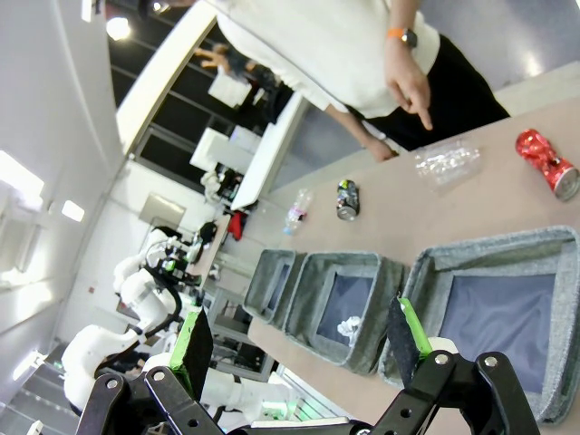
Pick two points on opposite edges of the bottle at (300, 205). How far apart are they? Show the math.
Physical size ≈ 17.4 cm
Edges: (286, 234), (309, 190)
Size in the image = √((309 - 286)² + (234 - 190)²) = 50 px
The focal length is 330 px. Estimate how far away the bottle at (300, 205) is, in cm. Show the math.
Depth = focal length × physical size / size in the image = 330 × 17.4 / 50 = 114.8 cm
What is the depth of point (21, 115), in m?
1.865
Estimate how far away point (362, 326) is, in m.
0.545
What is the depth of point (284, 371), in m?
1.117
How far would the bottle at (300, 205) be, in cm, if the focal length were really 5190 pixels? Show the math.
Depth = focal length × physical size / size in the image = 5190 × 17.4 / 50 = 1806.1 cm
